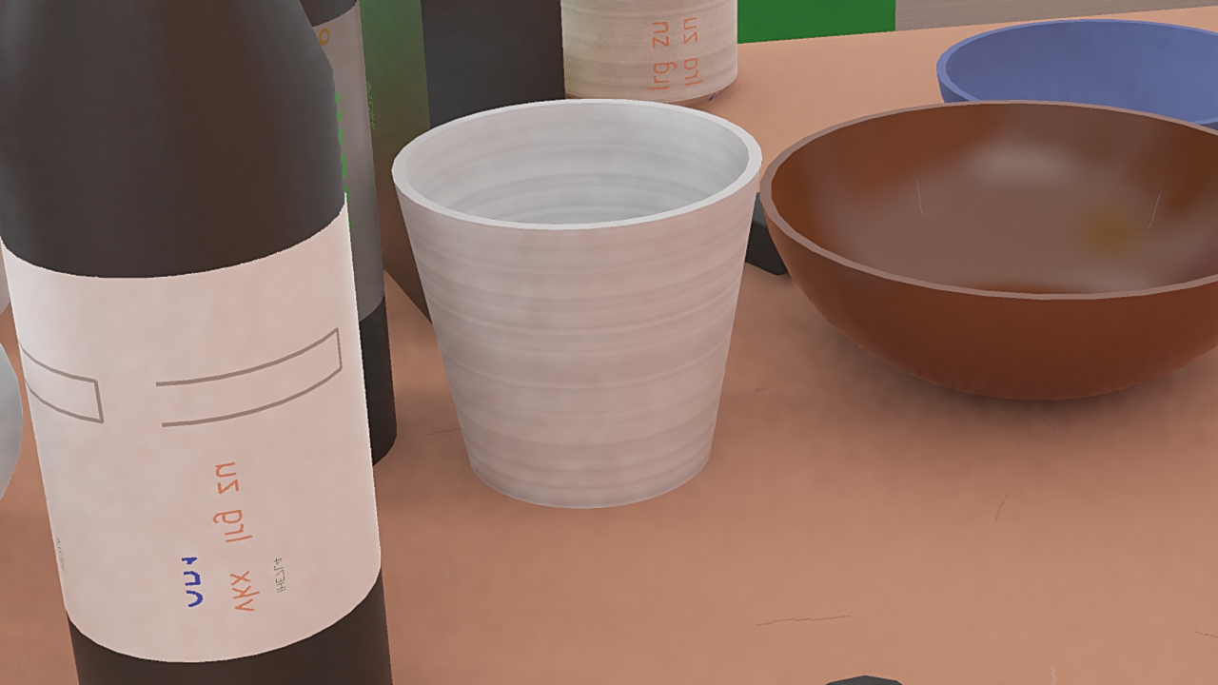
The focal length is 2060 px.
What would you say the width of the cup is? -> It measures about 75 mm.
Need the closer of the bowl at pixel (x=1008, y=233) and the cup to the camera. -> The cup, it seems.
